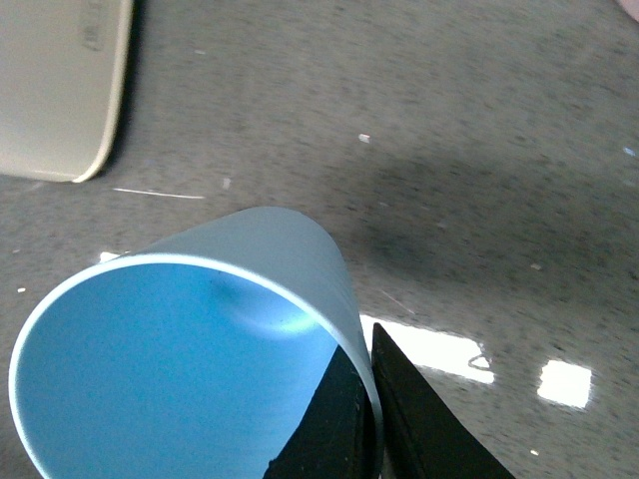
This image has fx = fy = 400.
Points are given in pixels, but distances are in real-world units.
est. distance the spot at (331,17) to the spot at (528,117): 137 mm
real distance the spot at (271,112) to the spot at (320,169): 56 mm
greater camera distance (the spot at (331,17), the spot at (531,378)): The spot at (331,17)
